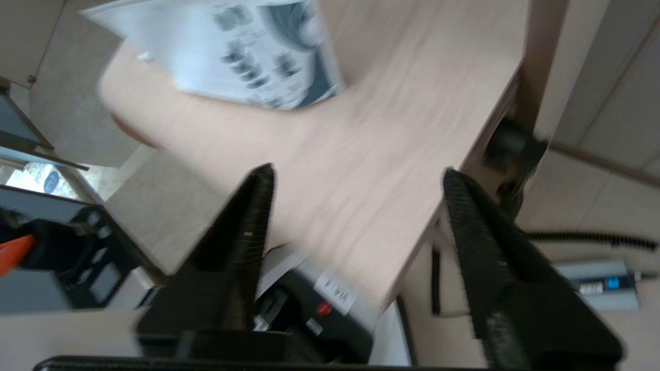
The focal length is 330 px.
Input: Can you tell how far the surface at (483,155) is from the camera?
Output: 25.7 cm
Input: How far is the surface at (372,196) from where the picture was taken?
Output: 23.9 cm
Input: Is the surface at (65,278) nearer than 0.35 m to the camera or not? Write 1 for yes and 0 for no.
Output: 0
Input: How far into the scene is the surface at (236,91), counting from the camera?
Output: 30.2 cm
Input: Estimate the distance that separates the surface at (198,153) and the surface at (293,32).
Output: 16.4 cm
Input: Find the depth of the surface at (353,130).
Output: 25.7 cm
